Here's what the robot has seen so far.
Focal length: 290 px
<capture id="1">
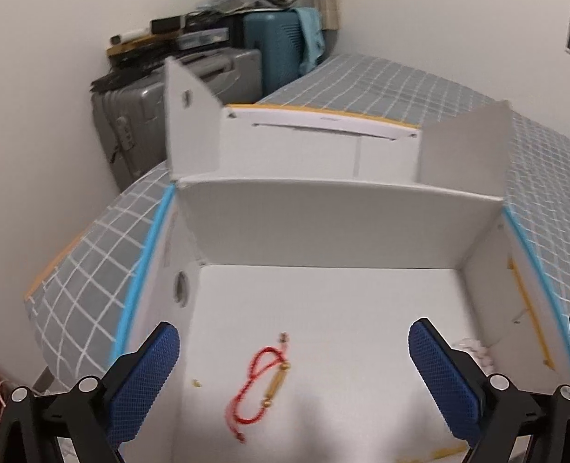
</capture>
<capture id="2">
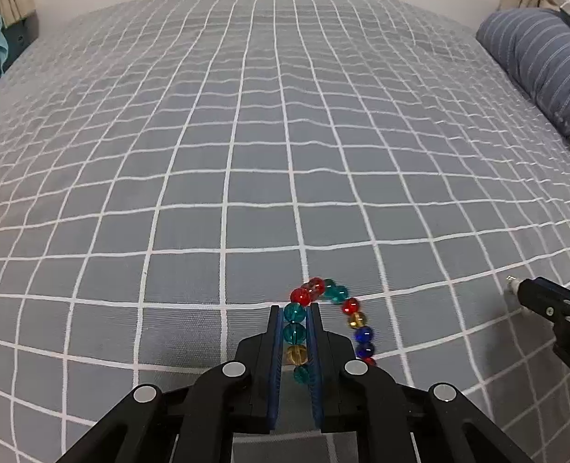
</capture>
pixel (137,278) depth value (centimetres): 15.7
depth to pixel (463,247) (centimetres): 18.9
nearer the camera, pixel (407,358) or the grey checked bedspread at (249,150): pixel (407,358)
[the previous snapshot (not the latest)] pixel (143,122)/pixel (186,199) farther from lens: pixel (143,122)
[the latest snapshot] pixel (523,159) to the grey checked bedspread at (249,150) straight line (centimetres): 38.4
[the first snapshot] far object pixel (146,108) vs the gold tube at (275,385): pixel (146,108)
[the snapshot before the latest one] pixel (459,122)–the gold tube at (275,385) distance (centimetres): 40.1
